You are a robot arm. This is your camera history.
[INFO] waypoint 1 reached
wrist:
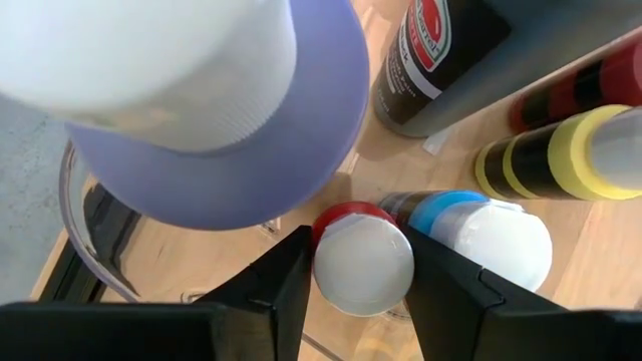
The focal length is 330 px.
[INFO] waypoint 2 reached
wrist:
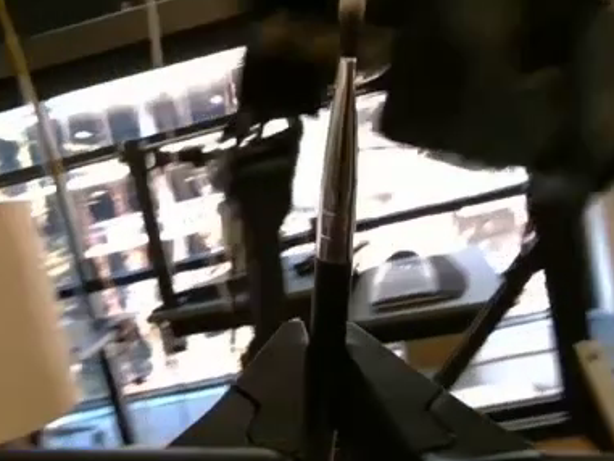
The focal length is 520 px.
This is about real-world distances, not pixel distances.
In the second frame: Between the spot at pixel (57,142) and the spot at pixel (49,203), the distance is 41 centimetres.
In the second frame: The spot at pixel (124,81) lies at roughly 325 centimetres from the camera.
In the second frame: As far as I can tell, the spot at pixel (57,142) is 329 centimetres from the camera.
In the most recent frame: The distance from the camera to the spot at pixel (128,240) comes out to 337 centimetres.
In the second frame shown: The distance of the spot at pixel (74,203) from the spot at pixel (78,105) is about 63 centimetres.
